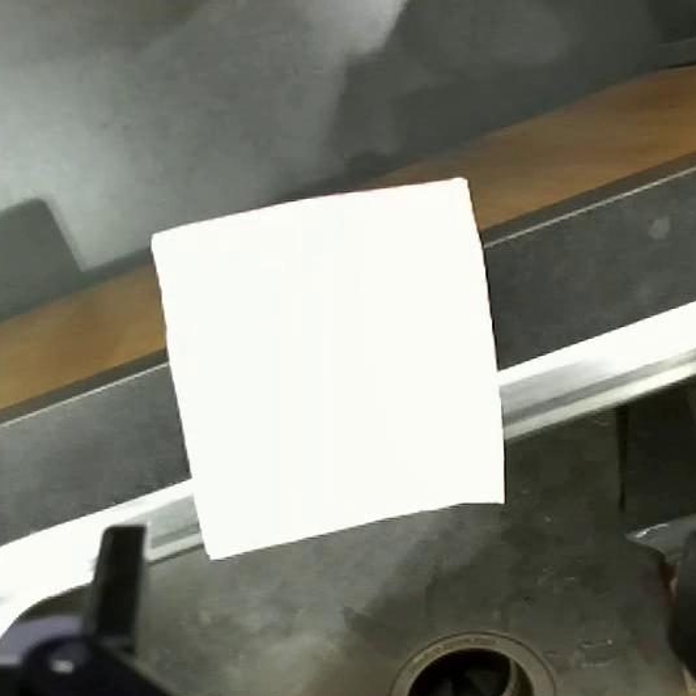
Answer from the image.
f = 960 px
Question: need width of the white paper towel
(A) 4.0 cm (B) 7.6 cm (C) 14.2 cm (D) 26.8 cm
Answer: C

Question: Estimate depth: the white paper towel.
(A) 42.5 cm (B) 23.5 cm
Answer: A

